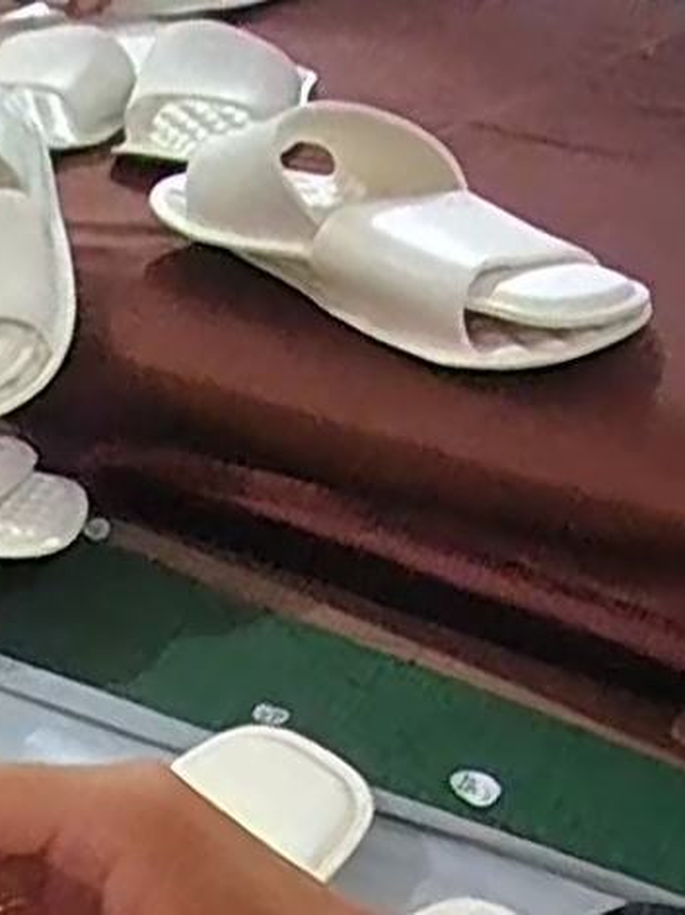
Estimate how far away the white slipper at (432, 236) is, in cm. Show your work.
Opposite edges: (218, 137), (607, 347)
Physical span across the view ≈ 19.2 cm
Apparent span = √((607 − 218)² + (347 − 137)²) = 442 px
Focal length ≈ 1290 px
Depth = focal length × physical span / apparent span = 1290 × 19.2 / 442 = 56.0 cm
